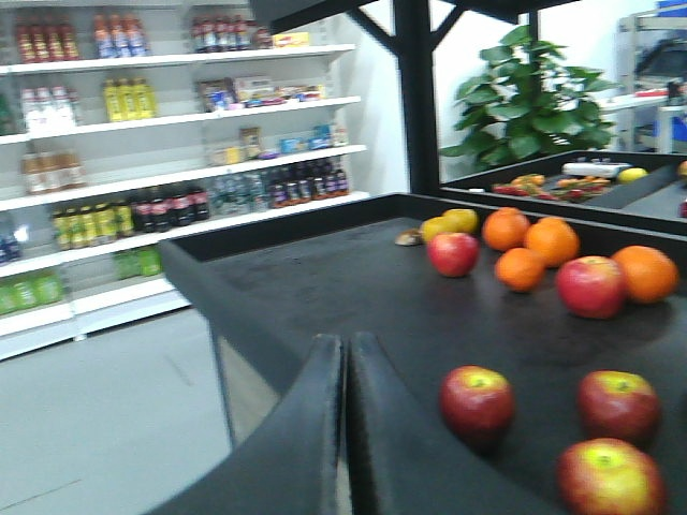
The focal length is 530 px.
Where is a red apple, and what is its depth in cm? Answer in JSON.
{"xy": [590, 281], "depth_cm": 77.8}
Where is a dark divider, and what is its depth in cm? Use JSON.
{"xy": [280, 472], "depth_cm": 6.6}
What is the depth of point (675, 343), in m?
0.715
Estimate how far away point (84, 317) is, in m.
2.606
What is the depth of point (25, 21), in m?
2.508
